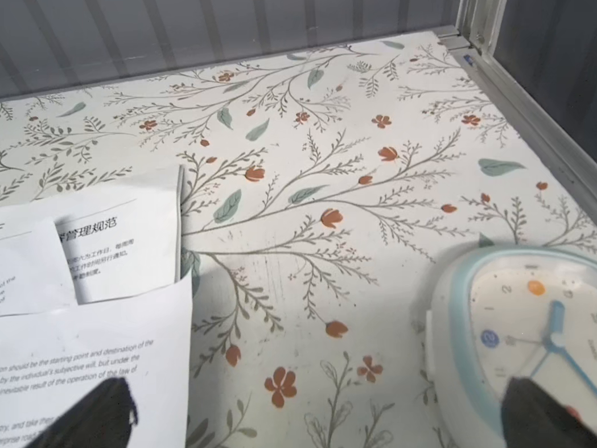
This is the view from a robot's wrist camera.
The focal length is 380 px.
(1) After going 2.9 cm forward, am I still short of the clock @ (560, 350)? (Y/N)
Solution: Y
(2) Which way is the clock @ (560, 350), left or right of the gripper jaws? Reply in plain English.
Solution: It's right for the clock @ (560, 350).
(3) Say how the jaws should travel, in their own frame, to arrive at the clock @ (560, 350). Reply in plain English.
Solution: You'd move 10.6 cm right, 4.7 cm down and 5.3 cm forward.
